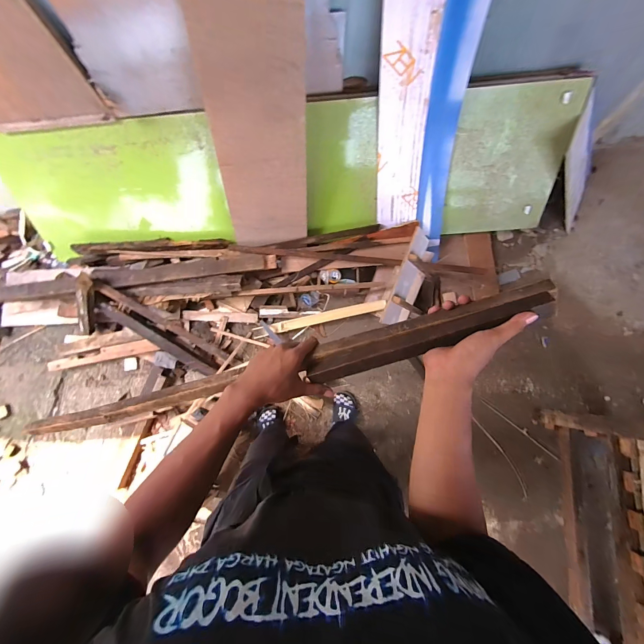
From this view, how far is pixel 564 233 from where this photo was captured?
4.964 ft

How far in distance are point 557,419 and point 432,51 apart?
1460mm

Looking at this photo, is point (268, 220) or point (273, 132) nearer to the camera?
point (273, 132)

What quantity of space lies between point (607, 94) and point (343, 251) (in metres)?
1.202

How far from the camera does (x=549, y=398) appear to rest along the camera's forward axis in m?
1.447

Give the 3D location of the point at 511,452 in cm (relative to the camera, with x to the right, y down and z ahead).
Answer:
(90.2, 62.0, 148.8)

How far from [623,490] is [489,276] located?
3.022 ft

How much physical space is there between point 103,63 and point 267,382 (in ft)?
3.942

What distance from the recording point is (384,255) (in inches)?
54.05

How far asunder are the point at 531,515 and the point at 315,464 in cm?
157.7

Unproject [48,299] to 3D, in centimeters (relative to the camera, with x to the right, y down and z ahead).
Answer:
(-136.5, -11.4, 156.3)

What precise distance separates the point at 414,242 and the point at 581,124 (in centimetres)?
79.7

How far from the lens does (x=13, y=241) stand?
1.665 m

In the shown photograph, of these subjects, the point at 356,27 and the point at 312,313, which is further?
the point at 312,313

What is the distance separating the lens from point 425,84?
3.559 feet

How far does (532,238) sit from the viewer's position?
153.0 centimetres

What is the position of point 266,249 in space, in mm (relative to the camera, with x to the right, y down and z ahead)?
(-260, -338, 1464)

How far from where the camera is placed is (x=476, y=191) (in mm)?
1389

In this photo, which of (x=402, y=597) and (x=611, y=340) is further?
(x=611, y=340)

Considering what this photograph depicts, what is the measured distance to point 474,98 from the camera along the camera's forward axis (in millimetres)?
1169

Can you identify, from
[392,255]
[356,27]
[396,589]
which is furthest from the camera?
[392,255]

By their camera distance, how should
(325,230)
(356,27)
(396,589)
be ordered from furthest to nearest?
1. (325,230)
2. (356,27)
3. (396,589)

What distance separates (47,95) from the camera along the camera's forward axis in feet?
3.891
